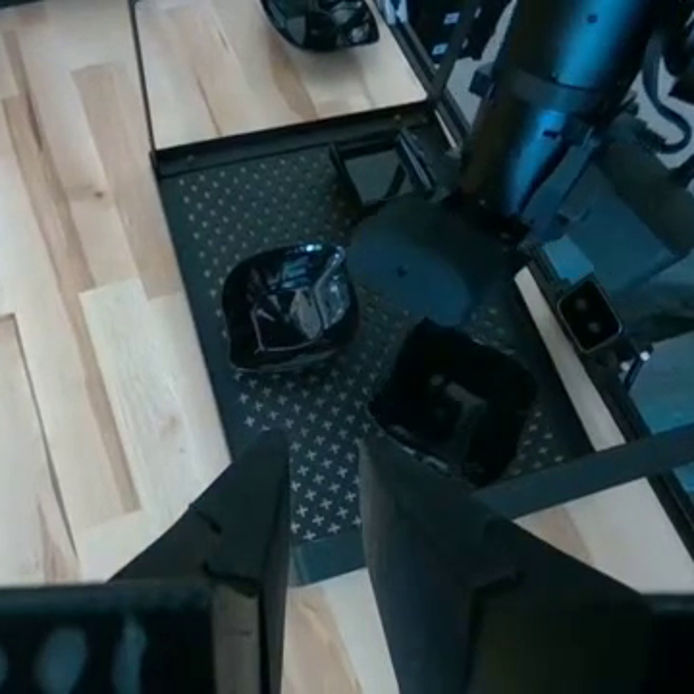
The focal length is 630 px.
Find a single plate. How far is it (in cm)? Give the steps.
Location: (448, 401)
Edge pixels: (392, 365), (520, 437)
Size in pixels = √((520 − 392)² + (437 − 365)²) = 147 px
True size ≈ 9.2 cm
Distance from the camera = focal length × true size / size in pixels = 630 × 9.2 / 147 = 39.4 cm
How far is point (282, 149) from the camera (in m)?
0.486
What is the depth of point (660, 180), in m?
0.273
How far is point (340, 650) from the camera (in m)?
0.363
